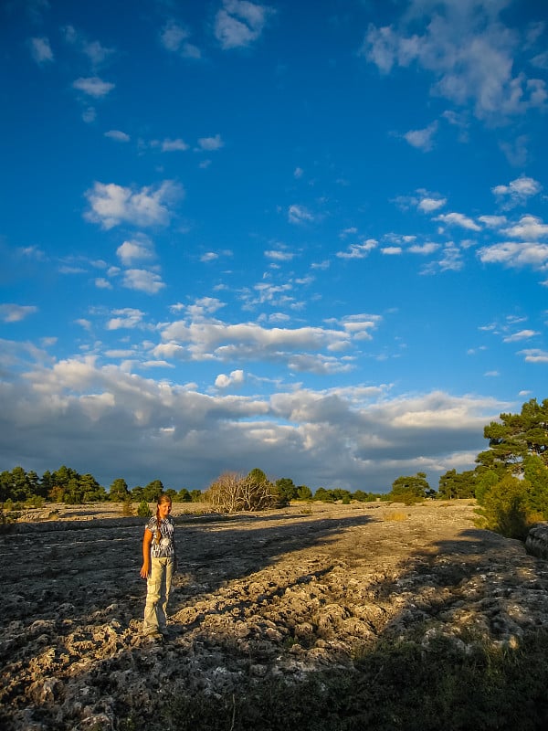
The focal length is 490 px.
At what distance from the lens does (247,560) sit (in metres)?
13.9

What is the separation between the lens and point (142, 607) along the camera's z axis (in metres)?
8.80

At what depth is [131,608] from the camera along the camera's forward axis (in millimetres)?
8719

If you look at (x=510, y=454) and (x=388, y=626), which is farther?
(x=510, y=454)

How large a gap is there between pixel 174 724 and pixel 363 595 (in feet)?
18.4

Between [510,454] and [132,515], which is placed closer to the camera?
[132,515]

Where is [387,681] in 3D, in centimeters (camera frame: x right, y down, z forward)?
(146, 405, 624)

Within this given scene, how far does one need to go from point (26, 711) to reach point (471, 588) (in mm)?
8349

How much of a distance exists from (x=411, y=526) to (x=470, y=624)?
16.2 metres

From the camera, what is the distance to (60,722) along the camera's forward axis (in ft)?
16.9

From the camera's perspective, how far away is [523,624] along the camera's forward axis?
7723 mm

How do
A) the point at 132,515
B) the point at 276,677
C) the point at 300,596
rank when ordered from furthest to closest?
the point at 132,515
the point at 300,596
the point at 276,677

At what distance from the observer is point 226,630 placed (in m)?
7.52

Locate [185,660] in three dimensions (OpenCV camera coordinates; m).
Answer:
(-1.17, 3.91, 6.46)

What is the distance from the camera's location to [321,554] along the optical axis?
15.0 meters

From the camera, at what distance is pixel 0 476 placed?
234 ft

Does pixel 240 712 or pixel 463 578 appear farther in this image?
pixel 463 578

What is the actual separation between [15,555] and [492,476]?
26367 millimetres

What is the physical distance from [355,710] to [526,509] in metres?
20.0

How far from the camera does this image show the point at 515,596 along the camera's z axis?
29.9 ft

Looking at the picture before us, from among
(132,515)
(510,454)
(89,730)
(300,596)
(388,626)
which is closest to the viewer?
(89,730)

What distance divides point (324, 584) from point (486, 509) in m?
16.2

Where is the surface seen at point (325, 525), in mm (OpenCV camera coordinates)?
(2779, 8633, 26188)
